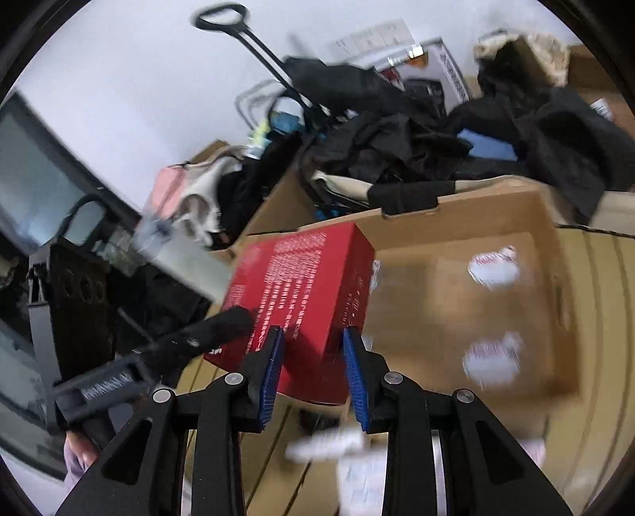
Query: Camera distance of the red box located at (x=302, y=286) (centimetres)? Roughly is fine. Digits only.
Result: 14
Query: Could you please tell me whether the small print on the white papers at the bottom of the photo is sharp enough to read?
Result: No, it's too blurry
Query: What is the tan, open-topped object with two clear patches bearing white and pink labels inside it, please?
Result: A cardboard box
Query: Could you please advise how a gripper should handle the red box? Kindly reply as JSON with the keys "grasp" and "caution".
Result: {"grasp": "Close the jaws gently on two opposite sides of the box", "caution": "Avoid squeezing hard enough to dent it, and keep it steady while lifting"}
